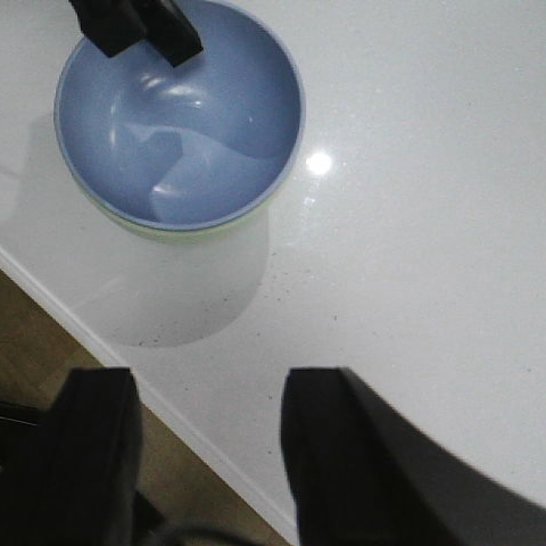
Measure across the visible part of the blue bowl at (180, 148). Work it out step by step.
Real span: about 13.3 cm
Opposite edges: (69, 164), (296, 74)
Span in the image = sqrt((296 - 69)^2 + (164 - 74)^2) = 244 px
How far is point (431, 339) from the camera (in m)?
0.331
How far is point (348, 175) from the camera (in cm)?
37.3
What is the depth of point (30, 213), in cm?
36.8
